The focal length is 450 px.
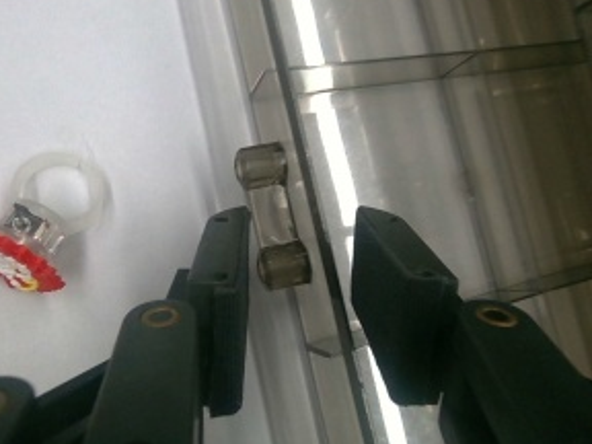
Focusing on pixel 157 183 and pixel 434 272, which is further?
pixel 157 183

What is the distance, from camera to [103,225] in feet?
0.357

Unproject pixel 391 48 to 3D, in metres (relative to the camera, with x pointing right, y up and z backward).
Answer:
(0.031, 0.058, -0.150)

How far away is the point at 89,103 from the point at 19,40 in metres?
0.024

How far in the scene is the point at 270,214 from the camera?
0.352ft

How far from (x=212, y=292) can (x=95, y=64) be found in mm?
81

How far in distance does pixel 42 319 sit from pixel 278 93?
0.088 m

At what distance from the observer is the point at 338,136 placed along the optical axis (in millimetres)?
138

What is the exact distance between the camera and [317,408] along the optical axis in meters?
0.122

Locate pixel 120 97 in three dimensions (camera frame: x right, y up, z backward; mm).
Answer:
(-47, 33, -115)

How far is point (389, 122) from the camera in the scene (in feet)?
0.477

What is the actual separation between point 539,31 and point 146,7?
0.114 meters

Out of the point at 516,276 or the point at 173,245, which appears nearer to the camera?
the point at 173,245

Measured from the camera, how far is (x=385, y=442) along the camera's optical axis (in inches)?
5.02

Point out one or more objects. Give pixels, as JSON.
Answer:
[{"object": "little clear bar handle", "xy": [272, 216]}]

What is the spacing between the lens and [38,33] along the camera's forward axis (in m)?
0.109

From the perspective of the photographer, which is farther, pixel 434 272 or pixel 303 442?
pixel 303 442

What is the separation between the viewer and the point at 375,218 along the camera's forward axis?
0.291 ft
